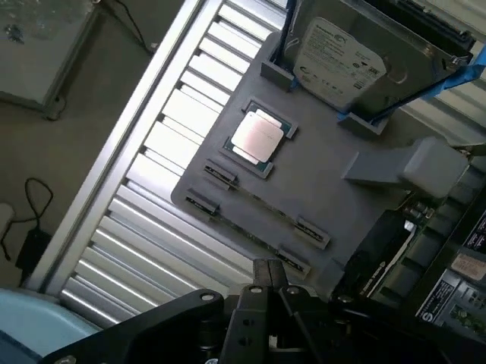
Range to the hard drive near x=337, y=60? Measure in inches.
Approx. 8.6 in

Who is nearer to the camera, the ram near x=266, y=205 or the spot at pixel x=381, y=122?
The spot at pixel x=381, y=122

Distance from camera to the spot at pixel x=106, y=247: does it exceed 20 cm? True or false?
True

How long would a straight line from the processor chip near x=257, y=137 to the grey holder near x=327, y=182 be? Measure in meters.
Approx. 0.087 m

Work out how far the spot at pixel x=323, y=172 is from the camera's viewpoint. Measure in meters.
Approx. 0.308 m

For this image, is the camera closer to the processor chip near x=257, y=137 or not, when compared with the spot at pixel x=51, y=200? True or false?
True

